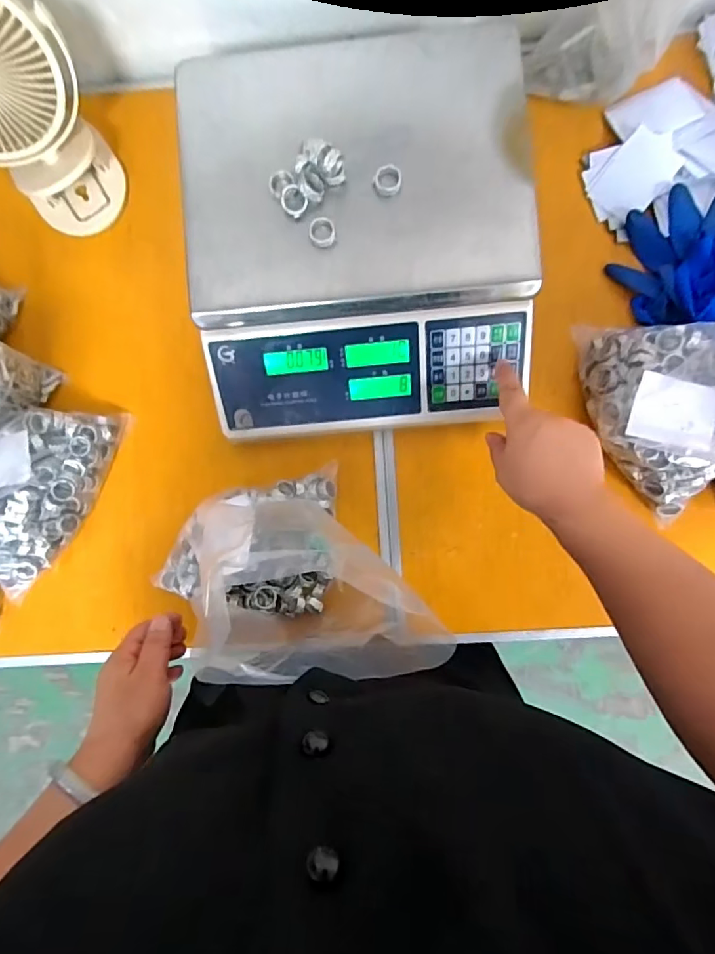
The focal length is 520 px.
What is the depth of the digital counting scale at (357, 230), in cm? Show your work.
Edges: (357, 36), (357, 430)
True size: about 34.9 cm
Apparent size = 430 - 36 = 394 px
Distance from the camera = focal length * true size / apparent size = 520 * 34.9 / 394 = 46.1 cm
